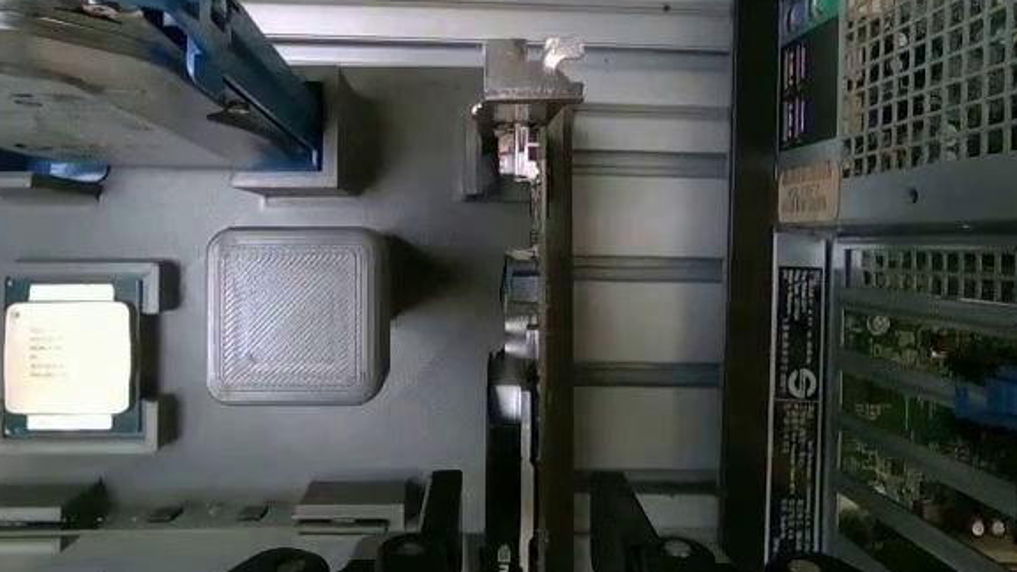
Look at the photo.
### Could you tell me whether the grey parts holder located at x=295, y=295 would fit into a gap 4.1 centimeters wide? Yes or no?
yes

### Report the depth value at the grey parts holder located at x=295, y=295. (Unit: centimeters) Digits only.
11.0

